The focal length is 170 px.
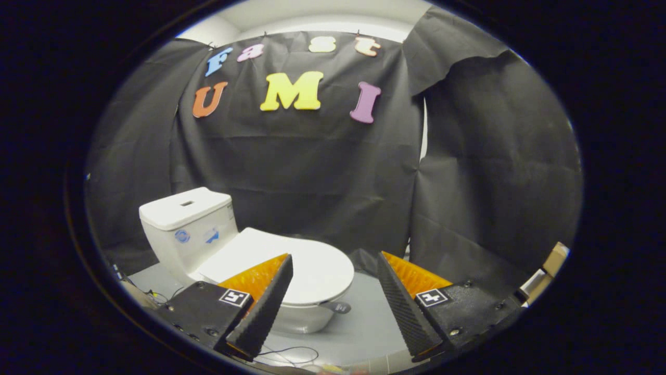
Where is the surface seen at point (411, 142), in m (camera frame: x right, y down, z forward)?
(0.430, -0.317, 0.877)

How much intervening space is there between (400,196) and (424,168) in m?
0.246

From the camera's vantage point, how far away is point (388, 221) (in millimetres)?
1030

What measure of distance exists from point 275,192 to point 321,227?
1.386 feet

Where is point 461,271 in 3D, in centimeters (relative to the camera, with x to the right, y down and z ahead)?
(49.3, 37.1, 44.5)

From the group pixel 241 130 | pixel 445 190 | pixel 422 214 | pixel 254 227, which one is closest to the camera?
pixel 445 190

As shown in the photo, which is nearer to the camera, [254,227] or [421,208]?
[421,208]

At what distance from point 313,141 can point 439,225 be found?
870mm

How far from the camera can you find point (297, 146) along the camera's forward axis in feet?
3.226

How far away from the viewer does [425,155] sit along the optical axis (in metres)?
0.828

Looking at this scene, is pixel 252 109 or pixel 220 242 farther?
pixel 252 109

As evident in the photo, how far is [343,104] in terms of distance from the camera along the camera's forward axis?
3.000 ft

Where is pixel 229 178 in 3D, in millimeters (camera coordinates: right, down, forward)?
(-766, -89, 1010)

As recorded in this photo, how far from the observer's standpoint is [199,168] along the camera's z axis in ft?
3.108

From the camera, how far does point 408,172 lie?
0.914 m

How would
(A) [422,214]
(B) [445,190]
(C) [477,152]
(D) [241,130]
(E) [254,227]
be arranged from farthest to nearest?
(E) [254,227] > (D) [241,130] > (A) [422,214] > (B) [445,190] > (C) [477,152]

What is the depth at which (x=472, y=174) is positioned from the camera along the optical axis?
494 mm

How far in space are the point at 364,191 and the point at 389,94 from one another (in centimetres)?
77.8

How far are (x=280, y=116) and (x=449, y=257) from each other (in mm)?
1242

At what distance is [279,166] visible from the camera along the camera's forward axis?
1013 millimetres

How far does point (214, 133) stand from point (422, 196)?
1432 millimetres

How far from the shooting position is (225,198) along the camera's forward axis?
1.834ft

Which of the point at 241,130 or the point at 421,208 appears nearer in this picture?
the point at 421,208
